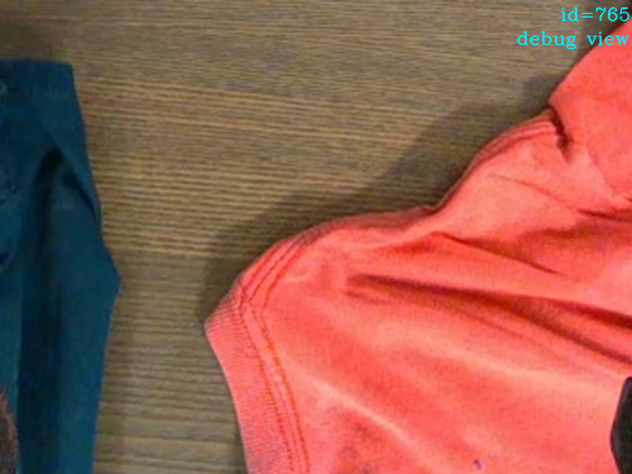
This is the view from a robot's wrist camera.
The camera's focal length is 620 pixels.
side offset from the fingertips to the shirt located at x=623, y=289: 11.9 cm right.
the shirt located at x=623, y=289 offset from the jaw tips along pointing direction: 13.0 cm.
